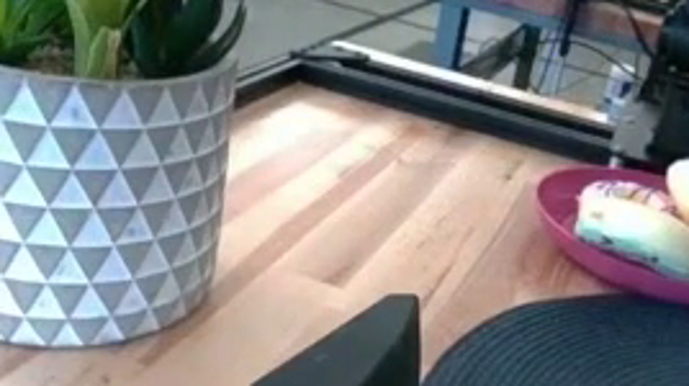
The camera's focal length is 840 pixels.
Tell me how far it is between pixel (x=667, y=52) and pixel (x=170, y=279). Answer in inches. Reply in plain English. In the real scene, pixel (x=667, y=52) and pixel (x=170, y=279) are separated by 18.5 inches, point to point.
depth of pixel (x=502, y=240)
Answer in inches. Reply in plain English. Pixel (x=502, y=240) lies at roughly 22.9 inches from the camera.
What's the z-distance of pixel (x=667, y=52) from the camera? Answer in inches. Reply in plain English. Pixel (x=667, y=52) appears at a camera distance of 26.8 inches.
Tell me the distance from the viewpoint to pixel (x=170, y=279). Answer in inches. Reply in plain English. The depth of pixel (x=170, y=279) is 16.5 inches.
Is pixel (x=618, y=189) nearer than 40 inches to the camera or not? Yes.
